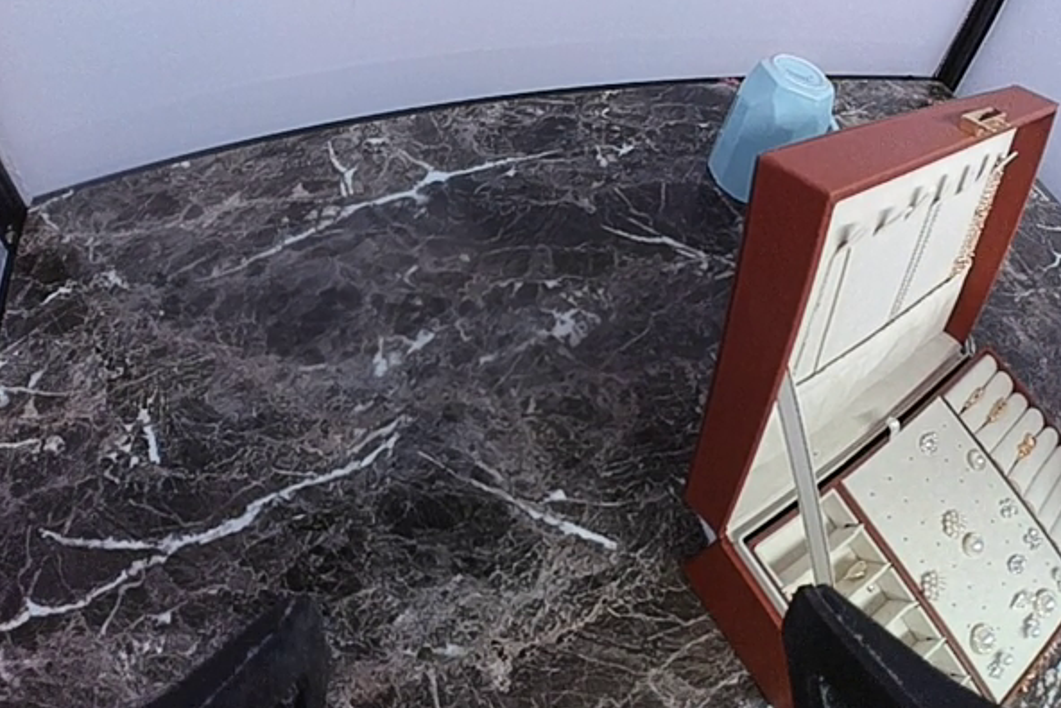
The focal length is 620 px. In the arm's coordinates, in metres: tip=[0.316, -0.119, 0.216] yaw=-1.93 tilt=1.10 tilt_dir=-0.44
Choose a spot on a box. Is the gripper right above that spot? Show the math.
Box: at (875, 459)
Where the gripper would land: (494, 691)
Gap right in the image: about 0.187 m
Gap up in the image: about 0.097 m
Image right, in the arm's axes = (cos(yaw), sin(yaw)) = (cos(-1.93), sin(-1.93)) = (-0.352, -0.936)
Image up, in the arm's axes = (-sin(yaw), cos(yaw)) = (0.936, -0.352)
Move = gap right * image right + gap up * image up = 0.187 * (-0.352, -0.936) + 0.097 * (0.936, -0.352) = (0.025, -0.209) m
New position = tip + move = (0.316, -0.119) + (0.025, -0.209) = (0.341, -0.328) m
Distance to move = sqrt(0.025^2 + (-0.209)^2) = 0.210 m
Lined up (within 0.02 m)? 0.210 >= 0.02, so no
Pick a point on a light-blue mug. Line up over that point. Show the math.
Light-blue mug: at (784, 104)
Where the gripper would land: (494, 691)
Gap right in the image: about 0.190 m
Gap up in the image: about 0.356 m
Image right, in the arm's axes = (cos(yaw), sin(yaw)) = (cos(-1.93), sin(-1.93)) = (-0.352, -0.936)
Image up, in the arm's axes = (-sin(yaw), cos(yaw)) = (0.936, -0.352)
Move = gap right * image right + gap up * image up = 0.190 * (-0.352, -0.936) + 0.356 * (0.936, -0.352) = (0.266, -0.303) m
New position = tip + move = (0.316, -0.119) + (0.266, -0.303) = (0.582, -0.422) m
Distance to move = sqrt(0.266^2 + (-0.303)^2) = 0.403 m
Lined up before the move (within 0.02 m)? 0.403 >= 0.02, so no
